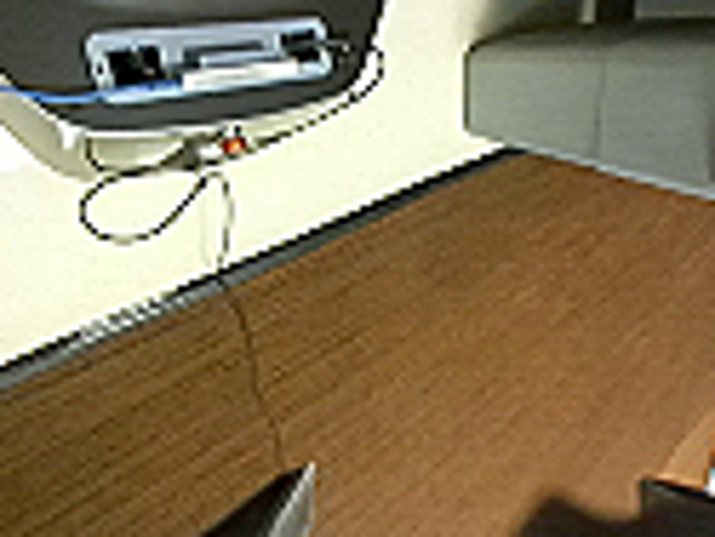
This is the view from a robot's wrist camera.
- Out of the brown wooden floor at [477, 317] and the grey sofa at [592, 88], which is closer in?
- The grey sofa
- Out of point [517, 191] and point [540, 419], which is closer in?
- Point [517, 191]
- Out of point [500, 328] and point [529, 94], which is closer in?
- Point [529, 94]
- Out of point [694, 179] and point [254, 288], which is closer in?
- Point [694, 179]
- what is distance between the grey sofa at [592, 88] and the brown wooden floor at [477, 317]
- About 0.735 metres
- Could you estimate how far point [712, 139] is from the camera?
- About 0.772 metres
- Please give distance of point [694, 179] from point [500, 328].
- About 0.829 metres
